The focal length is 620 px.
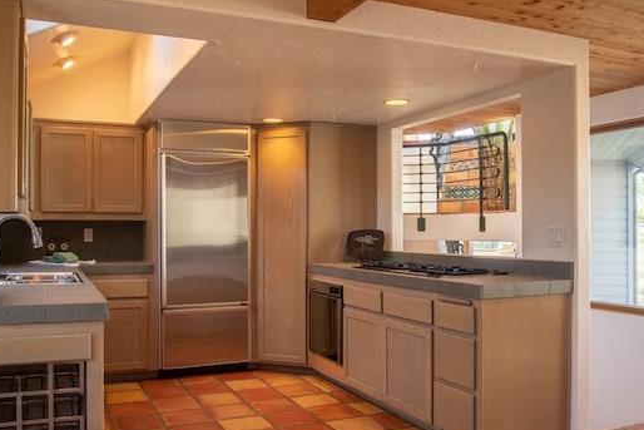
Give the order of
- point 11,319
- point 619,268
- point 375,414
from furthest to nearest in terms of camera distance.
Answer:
1. point 619,268
2. point 375,414
3. point 11,319

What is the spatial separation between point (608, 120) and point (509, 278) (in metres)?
2.01

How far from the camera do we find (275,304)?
513cm

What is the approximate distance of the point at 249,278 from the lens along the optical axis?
5.15m

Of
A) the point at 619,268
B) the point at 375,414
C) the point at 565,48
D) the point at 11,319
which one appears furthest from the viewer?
the point at 619,268

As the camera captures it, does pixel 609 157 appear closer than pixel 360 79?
No

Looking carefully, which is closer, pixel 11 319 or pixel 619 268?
pixel 11 319

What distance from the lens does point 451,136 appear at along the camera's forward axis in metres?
6.63

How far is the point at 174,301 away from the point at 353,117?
2.01m

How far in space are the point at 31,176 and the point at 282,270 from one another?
2.00 metres

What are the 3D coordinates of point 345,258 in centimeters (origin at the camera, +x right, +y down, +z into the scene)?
(19, 37, 518)

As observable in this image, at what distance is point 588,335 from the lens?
329 cm

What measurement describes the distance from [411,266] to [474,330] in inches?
44.2

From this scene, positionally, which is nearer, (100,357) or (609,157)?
(100,357)

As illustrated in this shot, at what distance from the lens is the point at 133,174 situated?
523 centimetres

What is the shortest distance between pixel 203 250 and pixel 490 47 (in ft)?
9.43

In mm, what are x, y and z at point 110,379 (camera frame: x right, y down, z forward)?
(-1631, 1270, 4855)

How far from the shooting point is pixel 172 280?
4922 mm

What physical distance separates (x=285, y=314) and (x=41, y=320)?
2.92 metres

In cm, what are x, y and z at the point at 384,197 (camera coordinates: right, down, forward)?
(51, -14, 514)

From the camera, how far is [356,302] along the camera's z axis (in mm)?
4165

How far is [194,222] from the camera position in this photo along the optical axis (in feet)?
16.4

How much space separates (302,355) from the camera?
5018 millimetres
